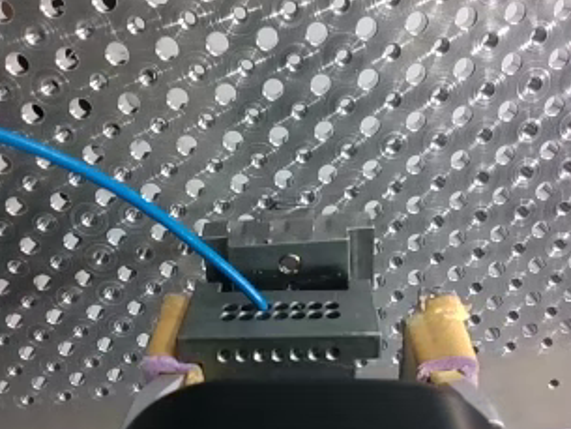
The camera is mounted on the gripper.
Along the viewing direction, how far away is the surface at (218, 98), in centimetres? 24.0 cm.
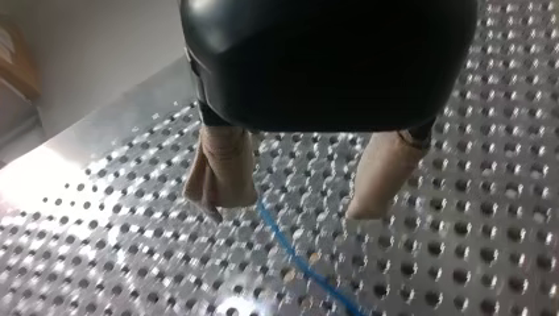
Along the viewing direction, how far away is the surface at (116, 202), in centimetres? 30.6 cm.
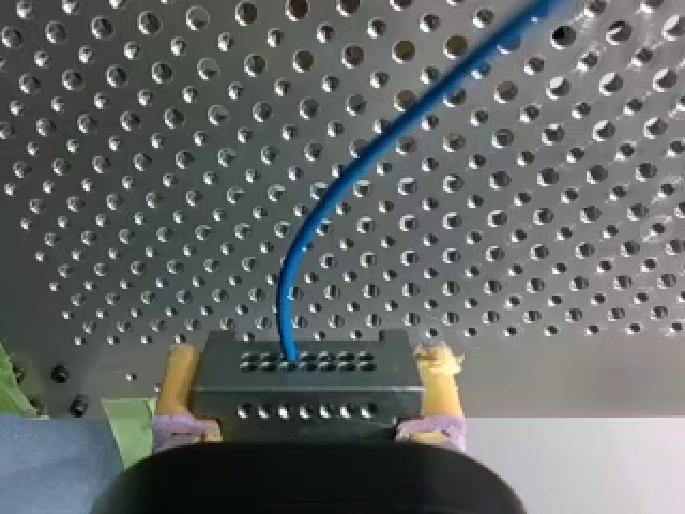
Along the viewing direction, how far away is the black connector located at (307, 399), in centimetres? 10.3 cm.
